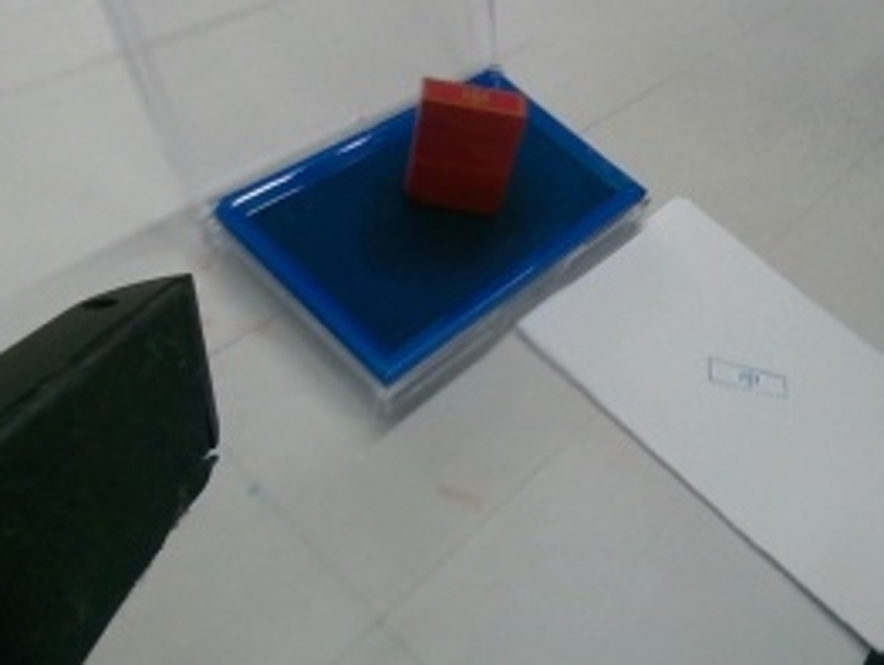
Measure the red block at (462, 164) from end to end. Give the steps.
True size ≈ 4.2 cm
Opposite edges: (454, 209), (478, 87)
Size in pixels = √((478 - 454)² + (209 - 87)²) = 124 px
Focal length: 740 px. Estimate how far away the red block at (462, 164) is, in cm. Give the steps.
Depth = focal length · true size / size in pixels = 740 · 4.2 / 124 = 25.1 cm
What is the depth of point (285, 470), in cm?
20.5
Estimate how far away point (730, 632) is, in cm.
20.9
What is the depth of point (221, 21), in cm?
22.8
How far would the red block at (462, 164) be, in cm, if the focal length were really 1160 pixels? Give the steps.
Depth = focal length · true size / size in pixels = 1160 · 4.2 / 124 = 39.3 cm
